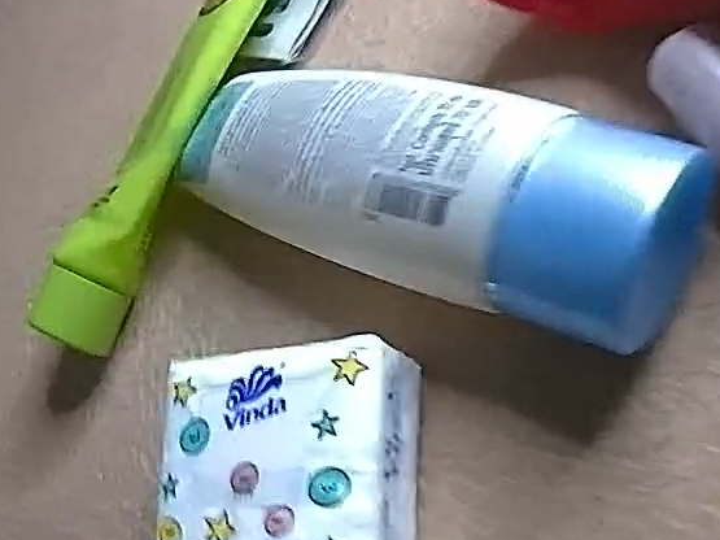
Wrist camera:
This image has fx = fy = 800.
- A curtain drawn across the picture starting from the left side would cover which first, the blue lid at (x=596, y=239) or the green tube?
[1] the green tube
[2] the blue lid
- [1] the green tube
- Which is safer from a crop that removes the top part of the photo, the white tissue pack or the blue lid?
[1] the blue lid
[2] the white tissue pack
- [2] the white tissue pack
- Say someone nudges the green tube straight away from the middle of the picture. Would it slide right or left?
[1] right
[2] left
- [2] left
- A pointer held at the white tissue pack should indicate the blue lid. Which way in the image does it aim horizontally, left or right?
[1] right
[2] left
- [1] right
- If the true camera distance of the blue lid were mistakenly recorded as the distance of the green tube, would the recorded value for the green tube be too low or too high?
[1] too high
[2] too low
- [2] too low
